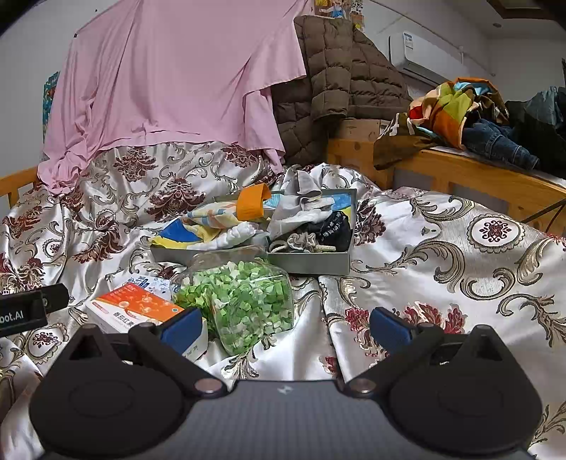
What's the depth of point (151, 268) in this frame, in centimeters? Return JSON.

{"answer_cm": 40.0}

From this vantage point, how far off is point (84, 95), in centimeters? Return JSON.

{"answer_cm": 80.8}

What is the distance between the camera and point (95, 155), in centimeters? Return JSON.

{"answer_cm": 75.1}

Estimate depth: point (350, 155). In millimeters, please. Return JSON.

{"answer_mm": 760}

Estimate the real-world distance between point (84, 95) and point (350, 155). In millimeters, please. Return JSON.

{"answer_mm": 1237}

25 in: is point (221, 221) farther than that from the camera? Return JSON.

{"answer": false}

